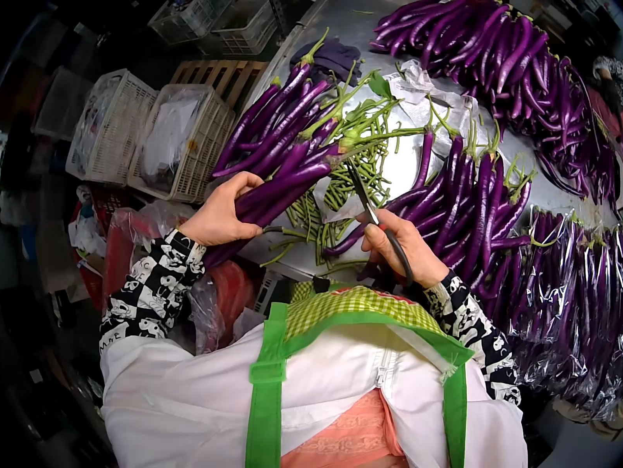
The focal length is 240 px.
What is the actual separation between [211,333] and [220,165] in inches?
14.39

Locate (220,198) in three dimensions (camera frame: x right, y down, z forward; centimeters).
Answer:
(-12.6, -4.9, 31.4)

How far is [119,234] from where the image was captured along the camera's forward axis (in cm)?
52.2

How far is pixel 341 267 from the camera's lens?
517 millimetres

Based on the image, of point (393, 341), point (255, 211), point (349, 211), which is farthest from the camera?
point (349, 211)

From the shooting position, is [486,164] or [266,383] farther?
[486,164]

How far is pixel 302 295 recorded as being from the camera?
501 mm

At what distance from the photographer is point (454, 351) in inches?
6.31

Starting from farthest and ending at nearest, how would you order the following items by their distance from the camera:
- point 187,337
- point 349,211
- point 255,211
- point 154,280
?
point 187,337 > point 349,211 > point 255,211 > point 154,280

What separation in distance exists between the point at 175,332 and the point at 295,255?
669mm

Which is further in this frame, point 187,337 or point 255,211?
point 187,337

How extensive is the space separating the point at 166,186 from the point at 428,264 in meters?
1.236

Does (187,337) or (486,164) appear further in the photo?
(187,337)

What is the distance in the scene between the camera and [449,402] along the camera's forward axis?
13.8 cm

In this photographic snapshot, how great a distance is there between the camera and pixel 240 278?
57.1cm

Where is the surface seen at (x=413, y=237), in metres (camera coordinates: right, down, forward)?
(0.133, 0.005, 0.295)

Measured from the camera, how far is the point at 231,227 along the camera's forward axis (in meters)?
0.316

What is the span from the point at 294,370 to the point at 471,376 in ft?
0.623

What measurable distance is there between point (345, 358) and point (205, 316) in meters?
0.369

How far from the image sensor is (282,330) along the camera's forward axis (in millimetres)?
227

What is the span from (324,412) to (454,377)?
12.1cm

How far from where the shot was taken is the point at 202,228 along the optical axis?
0.303m

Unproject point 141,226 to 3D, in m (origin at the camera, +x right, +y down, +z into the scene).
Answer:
(-0.431, -0.018, 0.492)
